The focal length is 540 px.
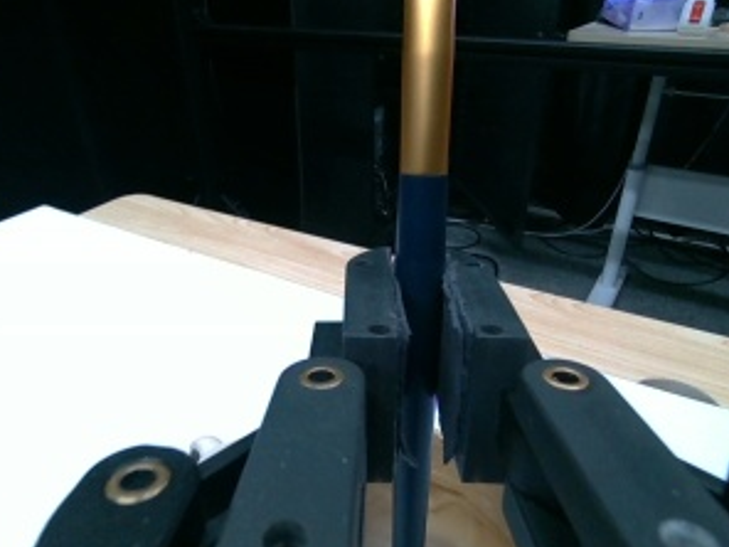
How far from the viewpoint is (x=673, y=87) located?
52.35 inches

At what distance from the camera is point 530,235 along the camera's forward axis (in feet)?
6.44

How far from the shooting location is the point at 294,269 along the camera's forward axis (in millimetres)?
432

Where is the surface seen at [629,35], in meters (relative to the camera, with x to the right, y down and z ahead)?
(0.468, -0.421, 0.941)

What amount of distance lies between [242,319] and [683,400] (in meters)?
0.25

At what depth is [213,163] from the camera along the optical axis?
1.45 m

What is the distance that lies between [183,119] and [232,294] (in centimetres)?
117.7

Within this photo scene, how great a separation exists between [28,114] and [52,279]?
943 mm

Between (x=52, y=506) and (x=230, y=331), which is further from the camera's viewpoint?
(x=230, y=331)

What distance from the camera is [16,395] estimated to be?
0.950 feet

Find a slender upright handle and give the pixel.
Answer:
(427, 92)

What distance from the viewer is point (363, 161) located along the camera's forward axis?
4.966ft

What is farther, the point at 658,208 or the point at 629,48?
the point at 658,208

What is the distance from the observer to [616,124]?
158.4 cm

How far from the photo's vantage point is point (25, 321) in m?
0.35

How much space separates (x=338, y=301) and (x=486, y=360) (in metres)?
0.28

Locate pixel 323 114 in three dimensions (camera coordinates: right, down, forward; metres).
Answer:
(-0.103, -0.404, 1.365)

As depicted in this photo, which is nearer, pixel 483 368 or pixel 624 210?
pixel 483 368
